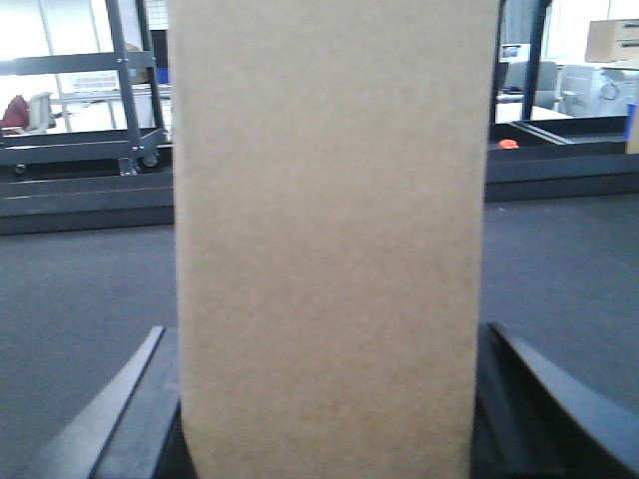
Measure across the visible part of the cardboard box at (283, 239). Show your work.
Actual size ~ 5.2 cm
Opposite edges: (176, 239), (481, 239)
Size in pixels = 481 - 176 = 305 px
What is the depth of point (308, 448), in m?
0.085
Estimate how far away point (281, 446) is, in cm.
8.5
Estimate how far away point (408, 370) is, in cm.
8.3
